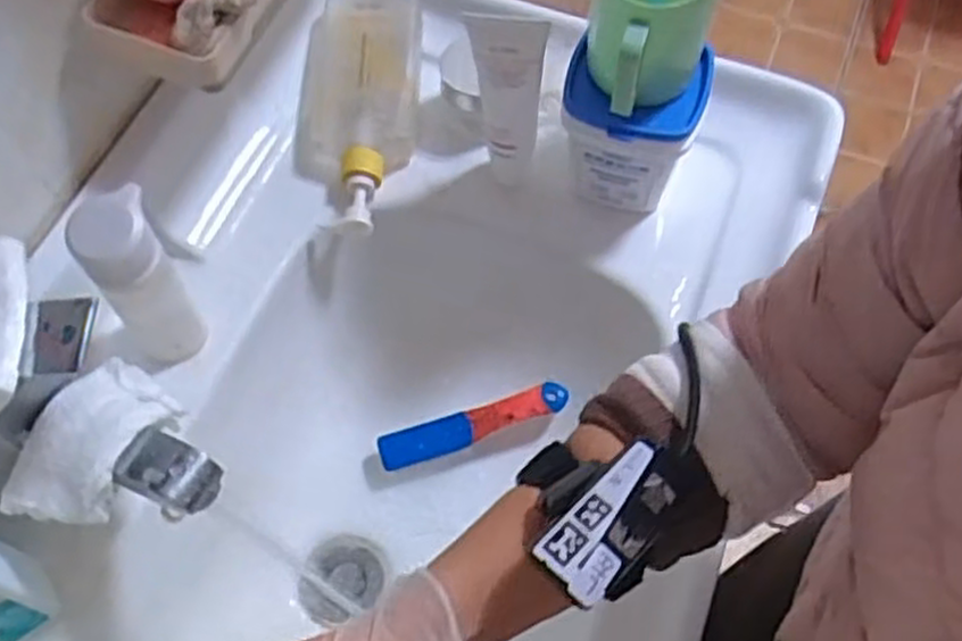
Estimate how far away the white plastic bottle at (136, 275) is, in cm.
54.8
